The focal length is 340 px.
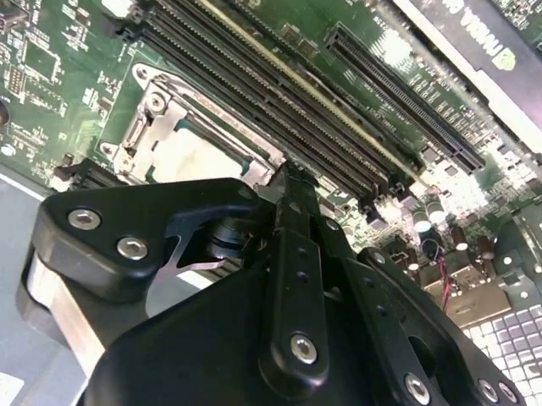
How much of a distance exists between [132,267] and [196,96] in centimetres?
11.2

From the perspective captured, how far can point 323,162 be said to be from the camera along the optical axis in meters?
0.168

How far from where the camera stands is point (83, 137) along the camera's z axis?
189mm

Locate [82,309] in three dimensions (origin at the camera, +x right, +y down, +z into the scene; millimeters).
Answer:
(-37, 21, 65)

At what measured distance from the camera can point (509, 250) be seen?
176 mm

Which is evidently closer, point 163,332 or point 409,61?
point 163,332

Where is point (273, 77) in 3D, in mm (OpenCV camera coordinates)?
(2, -54, 146)

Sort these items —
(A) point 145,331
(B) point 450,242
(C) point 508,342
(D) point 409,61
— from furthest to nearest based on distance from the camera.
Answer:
(B) point 450,242 → (C) point 508,342 → (D) point 409,61 → (A) point 145,331

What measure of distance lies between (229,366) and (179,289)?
19.6 centimetres

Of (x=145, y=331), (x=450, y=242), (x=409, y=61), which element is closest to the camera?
(x=145, y=331)

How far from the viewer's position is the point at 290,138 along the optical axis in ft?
0.536

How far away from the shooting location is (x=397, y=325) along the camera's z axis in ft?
0.263

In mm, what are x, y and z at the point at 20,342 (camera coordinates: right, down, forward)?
(-128, 73, 171)

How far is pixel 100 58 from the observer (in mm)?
157

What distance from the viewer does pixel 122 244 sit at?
7.1 centimetres

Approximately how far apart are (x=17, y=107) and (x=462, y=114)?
227 mm

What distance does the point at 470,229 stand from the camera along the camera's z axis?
0.602 ft

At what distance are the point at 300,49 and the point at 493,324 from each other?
16.5 centimetres

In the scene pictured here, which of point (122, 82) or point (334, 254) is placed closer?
point (334, 254)

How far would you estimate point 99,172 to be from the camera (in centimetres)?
20.1

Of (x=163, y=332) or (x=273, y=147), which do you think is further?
(x=273, y=147)

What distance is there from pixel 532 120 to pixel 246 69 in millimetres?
109

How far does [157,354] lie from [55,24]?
6.40 inches
